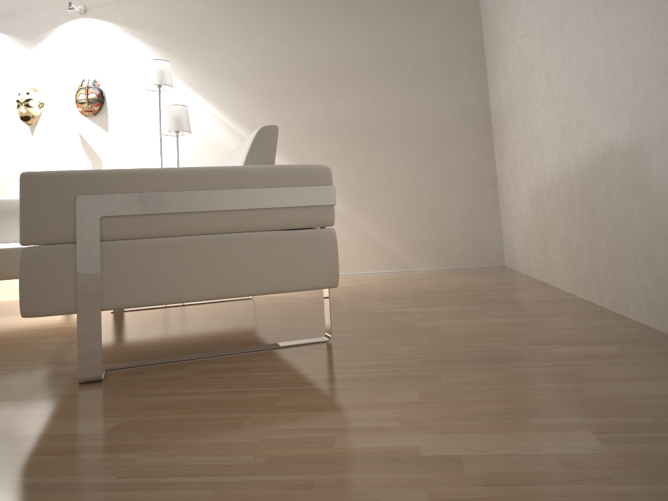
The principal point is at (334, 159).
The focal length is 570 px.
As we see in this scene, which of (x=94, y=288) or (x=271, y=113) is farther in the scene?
(x=271, y=113)

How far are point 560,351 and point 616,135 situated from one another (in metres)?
0.80

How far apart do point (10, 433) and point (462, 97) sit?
3844 millimetres

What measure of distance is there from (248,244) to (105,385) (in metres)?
0.53

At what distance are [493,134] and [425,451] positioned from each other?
3.68m

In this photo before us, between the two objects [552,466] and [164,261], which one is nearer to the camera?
[552,466]

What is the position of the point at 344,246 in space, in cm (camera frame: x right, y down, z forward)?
(8, 68, 445)

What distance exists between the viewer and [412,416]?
1.11 meters

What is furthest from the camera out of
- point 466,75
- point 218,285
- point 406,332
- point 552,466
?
point 466,75

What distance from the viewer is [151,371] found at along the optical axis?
1619mm

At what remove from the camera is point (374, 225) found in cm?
444

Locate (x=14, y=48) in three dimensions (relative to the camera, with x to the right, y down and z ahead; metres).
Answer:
(-2.78, -0.96, 4.97)

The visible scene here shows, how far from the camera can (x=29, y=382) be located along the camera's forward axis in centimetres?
158

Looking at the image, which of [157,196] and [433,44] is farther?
[433,44]

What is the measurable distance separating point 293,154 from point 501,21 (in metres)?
1.86

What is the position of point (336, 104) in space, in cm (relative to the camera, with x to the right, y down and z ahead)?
(2, -44, 458)

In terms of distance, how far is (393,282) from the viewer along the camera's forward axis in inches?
144

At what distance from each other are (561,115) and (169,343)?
1899mm

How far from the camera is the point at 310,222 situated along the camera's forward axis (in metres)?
1.78

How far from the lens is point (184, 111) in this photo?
13.4ft

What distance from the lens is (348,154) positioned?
4.52 m

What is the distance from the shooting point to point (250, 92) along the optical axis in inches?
184

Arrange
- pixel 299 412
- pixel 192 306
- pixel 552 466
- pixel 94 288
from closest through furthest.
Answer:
pixel 552 466 → pixel 299 412 → pixel 94 288 → pixel 192 306
